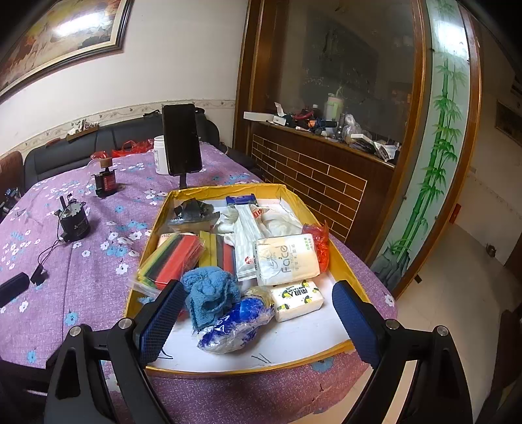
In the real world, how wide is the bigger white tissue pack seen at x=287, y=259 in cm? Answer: It's about 6.6cm across.
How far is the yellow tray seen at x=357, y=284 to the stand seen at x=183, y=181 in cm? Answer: ~40.8cm
